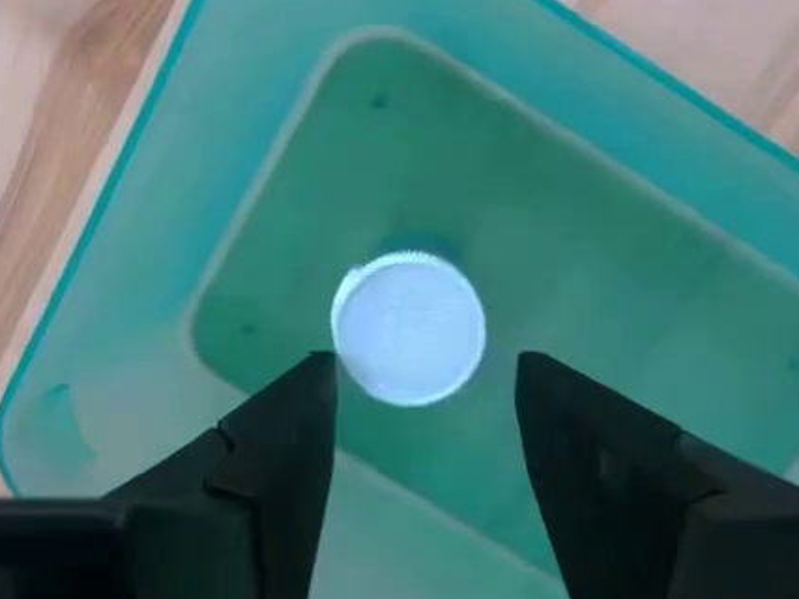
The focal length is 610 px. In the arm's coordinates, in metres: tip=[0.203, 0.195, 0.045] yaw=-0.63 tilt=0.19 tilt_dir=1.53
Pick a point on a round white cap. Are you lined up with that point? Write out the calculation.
Round white cap: at (408, 326)
Where the gripper would land: (438, 381)
Gap right in the image ≈ -0.005 m
Gap up in the image ≈ 0.010 m
Image right, in the arm's axes = (cos(yaw), sin(yaw)) = (cos(-0.63), sin(-0.63)) = (0.808, -0.589)
Image up, in the arm's axes = (-sin(yaw), cos(yaw)) = (0.589, 0.808)
Move = gap right × image right + gap up × image up = -0.005 × (0.808, -0.589) + 0.010 × (0.589, 0.808) = (0.002, 0.011) m
Target = tip + move = (0.203, 0.195) + (0.002, 0.011) = (0.205, 0.206) m
Distance to move = √(0.002² + 0.011²) = 0.011 m
Lined up (within 0.02 m)? 0.011 < 0.02, so yes
